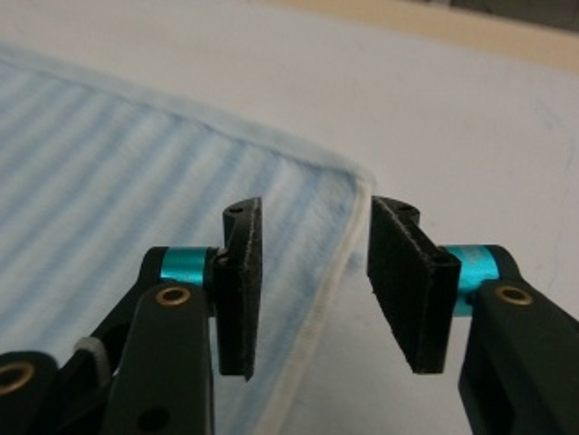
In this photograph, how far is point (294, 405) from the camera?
12.0 centimetres

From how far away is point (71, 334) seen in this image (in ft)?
0.436

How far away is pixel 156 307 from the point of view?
0.065 meters

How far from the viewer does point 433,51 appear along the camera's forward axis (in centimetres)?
21.9

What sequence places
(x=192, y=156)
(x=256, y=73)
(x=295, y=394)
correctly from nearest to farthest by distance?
(x=295, y=394), (x=192, y=156), (x=256, y=73)

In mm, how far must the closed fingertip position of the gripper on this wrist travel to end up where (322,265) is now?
36

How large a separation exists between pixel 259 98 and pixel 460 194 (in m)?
0.106

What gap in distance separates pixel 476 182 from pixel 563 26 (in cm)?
156.7

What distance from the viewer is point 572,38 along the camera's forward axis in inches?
9.72

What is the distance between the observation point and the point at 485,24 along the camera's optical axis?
249 millimetres

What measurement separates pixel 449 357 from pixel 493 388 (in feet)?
0.206

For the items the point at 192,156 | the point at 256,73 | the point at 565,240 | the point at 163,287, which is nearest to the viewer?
the point at 163,287

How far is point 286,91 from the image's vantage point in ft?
0.665

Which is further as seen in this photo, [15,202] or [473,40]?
[473,40]

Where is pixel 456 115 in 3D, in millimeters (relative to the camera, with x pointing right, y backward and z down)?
(80, -190, -49)

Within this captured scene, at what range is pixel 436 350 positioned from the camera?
0.252ft

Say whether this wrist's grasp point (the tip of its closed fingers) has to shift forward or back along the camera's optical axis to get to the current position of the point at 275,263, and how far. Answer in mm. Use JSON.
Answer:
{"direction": "forward", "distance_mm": 35}

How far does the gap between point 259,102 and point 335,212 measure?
0.077 m

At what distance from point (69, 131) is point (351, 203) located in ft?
0.467

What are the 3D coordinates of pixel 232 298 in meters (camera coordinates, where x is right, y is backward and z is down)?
(-0.011, -0.074, 0.015)

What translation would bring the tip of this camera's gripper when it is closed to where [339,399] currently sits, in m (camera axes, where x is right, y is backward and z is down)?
(0.010, -0.008, 0.049)

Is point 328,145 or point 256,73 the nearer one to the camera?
point 328,145

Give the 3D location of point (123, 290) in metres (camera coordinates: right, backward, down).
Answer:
(-0.061, -0.142, 0.027)

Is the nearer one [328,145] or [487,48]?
[328,145]

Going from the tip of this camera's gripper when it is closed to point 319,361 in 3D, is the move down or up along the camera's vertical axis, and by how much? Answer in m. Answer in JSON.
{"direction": "down", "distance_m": 0.040}

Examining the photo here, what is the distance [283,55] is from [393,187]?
107 millimetres

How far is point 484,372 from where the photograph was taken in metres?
0.068
